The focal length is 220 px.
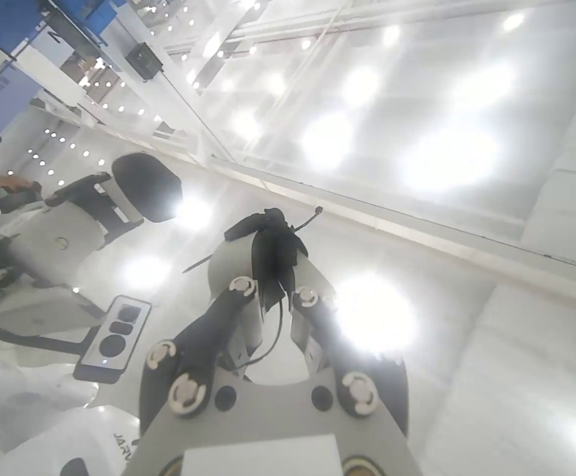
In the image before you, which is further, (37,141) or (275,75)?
(37,141)

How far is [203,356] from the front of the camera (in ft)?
0.237

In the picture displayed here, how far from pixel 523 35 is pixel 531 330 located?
3.348m

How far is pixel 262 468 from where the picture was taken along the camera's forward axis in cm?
5.1

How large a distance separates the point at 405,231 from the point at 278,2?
5854 mm

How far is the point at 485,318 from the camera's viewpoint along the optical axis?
201.3cm

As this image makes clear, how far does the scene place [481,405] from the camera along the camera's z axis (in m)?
1.683

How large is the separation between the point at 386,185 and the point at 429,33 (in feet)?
9.123

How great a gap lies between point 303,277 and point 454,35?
4789 mm

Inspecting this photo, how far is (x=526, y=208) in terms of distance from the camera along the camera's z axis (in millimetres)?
2094

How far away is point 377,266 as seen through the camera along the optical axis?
2.672 m

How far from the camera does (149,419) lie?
6.0 centimetres

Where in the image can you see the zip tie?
(308, 218)

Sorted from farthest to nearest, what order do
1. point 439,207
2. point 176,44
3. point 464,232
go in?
1. point 176,44
2. point 439,207
3. point 464,232

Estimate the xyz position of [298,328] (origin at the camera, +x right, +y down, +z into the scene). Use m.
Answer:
(0.005, 0.040, 0.098)

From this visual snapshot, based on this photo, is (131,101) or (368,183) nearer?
(368,183)

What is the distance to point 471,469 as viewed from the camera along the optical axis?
5.051 feet

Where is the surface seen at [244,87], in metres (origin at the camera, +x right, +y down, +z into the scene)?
(-0.897, -3.067, 4.554)
